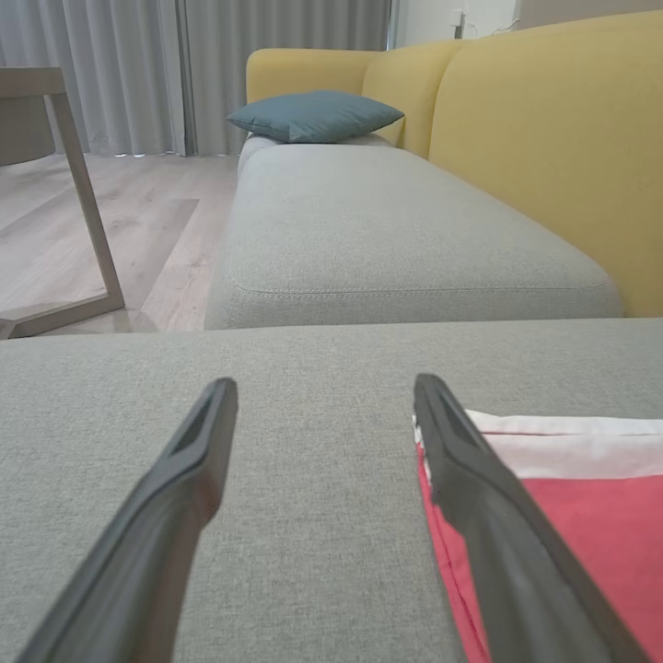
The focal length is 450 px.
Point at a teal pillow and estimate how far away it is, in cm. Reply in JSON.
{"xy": [325, 116], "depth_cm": 149.8}
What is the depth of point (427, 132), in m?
1.487
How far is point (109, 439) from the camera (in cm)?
25.7
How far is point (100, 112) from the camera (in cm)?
317.6
